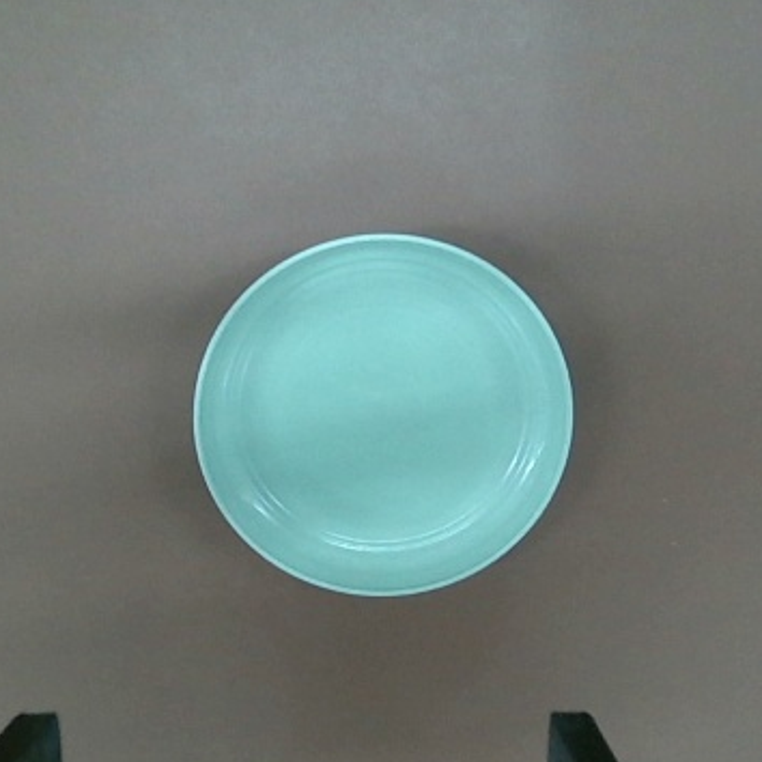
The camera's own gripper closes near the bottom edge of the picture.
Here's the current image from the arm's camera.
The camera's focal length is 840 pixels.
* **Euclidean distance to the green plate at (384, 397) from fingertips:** 30 centimeters
